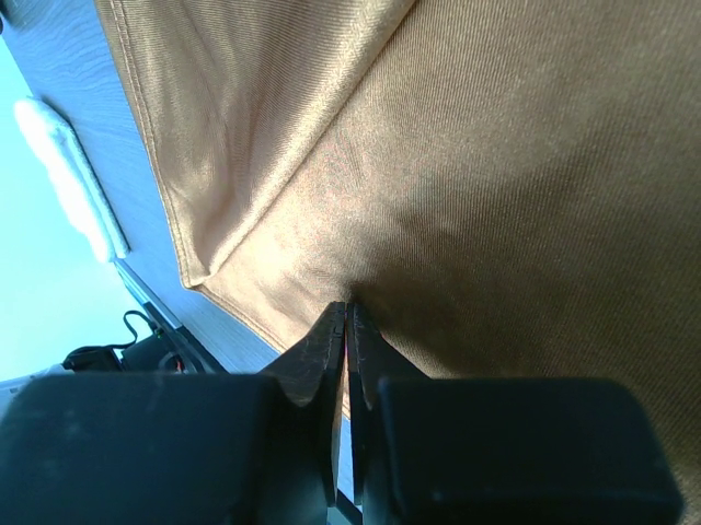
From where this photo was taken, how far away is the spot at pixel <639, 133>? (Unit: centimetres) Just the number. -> 6.4
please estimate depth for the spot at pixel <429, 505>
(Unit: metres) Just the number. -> 0.032
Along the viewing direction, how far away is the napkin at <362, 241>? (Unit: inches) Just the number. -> 5.0
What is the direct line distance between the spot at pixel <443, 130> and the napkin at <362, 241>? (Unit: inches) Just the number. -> 1.8
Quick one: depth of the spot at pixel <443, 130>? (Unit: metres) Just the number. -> 0.089
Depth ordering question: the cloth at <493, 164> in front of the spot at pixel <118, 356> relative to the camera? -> yes
